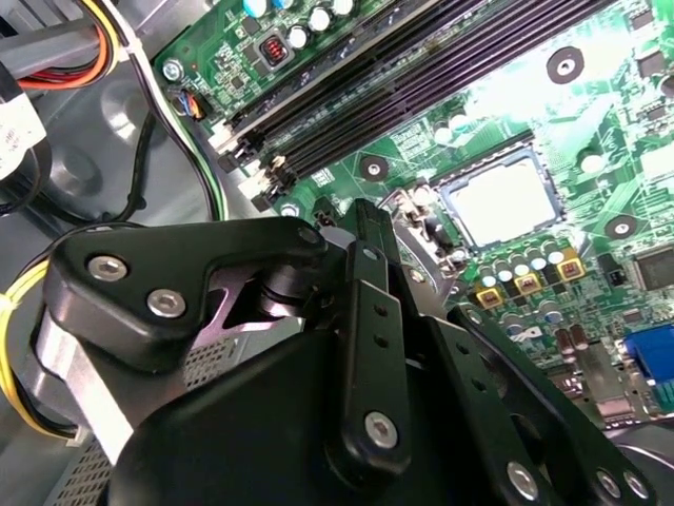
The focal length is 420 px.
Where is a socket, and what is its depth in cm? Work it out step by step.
Pixel: (450, 198)
Edges: (457, 222), (543, 182)
Size in pixels = √((543 - 457)² + (222 - 182)²) = 95 px
Real size ≈ 3.6 cm
Distance from the camera = focal length × real size / size in pixels = 420 × 3.6 / 95 = 15.9 cm
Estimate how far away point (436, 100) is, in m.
0.146
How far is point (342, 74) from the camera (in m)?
0.142
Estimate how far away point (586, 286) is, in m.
0.193
